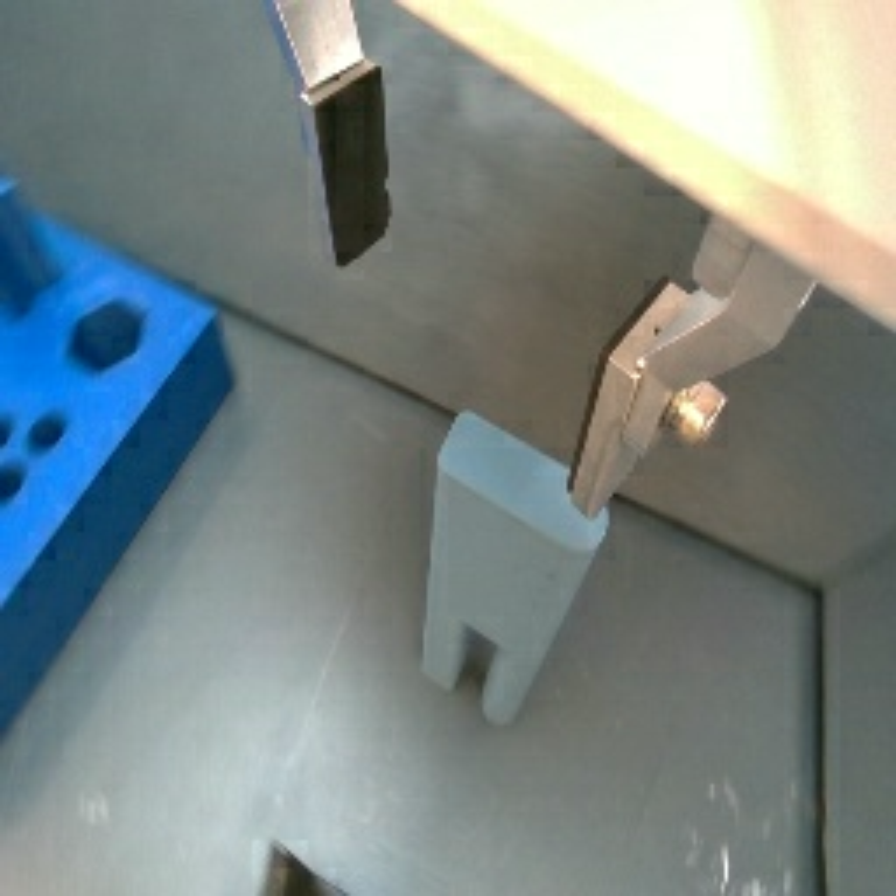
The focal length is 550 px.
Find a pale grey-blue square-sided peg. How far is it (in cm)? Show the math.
Location: (512, 551)
Edges: (433, 543), (564, 608)
Apparent size = sqrt((564 - 433)^2 + (608 - 543)^2) = 146 px
Physical size ≈ 4.8 cm
Depth = focal length * physical size / apparent size = 550 * 4.8 / 146 = 18.1 cm
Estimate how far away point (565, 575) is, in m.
0.168
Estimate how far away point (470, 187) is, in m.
0.332
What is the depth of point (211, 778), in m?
0.262
